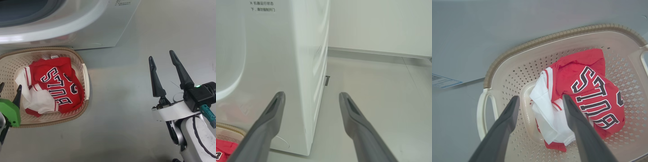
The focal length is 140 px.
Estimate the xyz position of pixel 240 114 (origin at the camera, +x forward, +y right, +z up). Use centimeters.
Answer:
(30.0, -19.9, -7.8)

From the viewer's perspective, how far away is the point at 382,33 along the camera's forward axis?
78.0cm

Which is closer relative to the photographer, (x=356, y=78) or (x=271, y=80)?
(x=271, y=80)

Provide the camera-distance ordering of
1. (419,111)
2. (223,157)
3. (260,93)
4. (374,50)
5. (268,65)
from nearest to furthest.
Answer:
(268,65), (260,93), (223,157), (419,111), (374,50)

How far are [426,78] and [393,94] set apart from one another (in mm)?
253

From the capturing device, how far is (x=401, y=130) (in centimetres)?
53.3

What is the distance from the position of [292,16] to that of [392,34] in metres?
0.741

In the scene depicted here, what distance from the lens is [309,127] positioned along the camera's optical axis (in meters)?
0.353

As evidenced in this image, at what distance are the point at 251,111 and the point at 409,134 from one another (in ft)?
1.788

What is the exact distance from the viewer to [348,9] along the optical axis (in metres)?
0.725

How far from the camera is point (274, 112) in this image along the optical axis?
0.258 ft

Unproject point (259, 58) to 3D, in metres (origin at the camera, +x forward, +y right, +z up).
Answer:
(0.197, -0.095, 0.034)

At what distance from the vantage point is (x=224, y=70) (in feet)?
0.801

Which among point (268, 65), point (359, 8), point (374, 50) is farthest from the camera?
point (374, 50)

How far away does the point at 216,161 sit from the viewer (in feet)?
0.928

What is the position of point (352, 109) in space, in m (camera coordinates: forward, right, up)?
(0.095, 0.019, -0.020)

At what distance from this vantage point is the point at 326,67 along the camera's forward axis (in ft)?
2.772

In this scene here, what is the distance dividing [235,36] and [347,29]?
2.215 feet

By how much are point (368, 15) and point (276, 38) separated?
2.217 ft

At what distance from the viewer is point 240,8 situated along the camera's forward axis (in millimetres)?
159

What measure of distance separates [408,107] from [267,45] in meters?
0.639

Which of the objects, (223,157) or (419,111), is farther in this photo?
(419,111)

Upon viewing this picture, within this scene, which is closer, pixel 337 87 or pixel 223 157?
pixel 223 157
